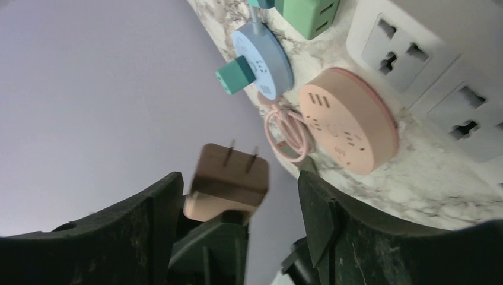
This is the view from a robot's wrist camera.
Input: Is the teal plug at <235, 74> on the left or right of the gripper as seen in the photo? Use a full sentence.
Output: To grasp the teal plug at <235, 74>, the jaws have to slide left.
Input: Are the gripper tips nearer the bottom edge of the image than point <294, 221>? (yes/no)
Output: No.
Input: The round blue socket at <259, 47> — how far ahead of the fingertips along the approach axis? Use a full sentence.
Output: The approach depth from the fingertips to the round blue socket at <259, 47> is about 205mm.
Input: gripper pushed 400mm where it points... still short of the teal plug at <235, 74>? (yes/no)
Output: no
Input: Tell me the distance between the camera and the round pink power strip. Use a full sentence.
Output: From the viewpoint of this photo, the round pink power strip is 215mm away.
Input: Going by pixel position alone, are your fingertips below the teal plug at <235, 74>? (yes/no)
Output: Yes.
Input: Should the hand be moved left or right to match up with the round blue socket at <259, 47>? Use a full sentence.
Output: For alignment with the round blue socket at <259, 47>, the direction of travel is right.
